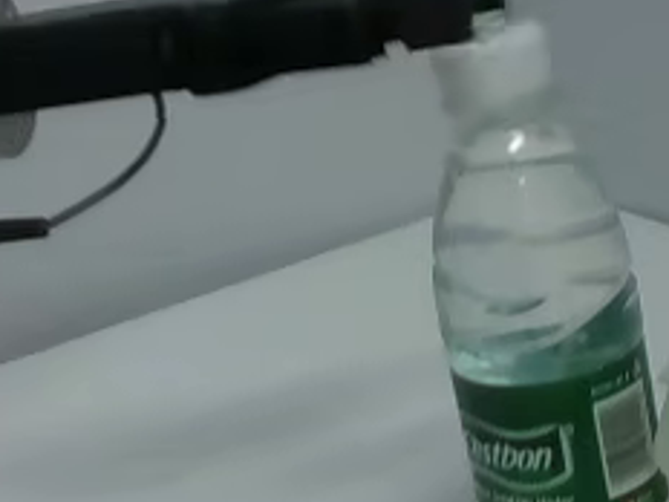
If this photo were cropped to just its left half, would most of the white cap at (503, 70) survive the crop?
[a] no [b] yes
a
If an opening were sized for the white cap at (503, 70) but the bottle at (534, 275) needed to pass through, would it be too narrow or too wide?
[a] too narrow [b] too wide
a
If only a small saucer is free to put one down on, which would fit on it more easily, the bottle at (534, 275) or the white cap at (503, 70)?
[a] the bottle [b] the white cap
b
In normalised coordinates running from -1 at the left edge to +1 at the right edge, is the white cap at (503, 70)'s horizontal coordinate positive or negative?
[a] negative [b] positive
b
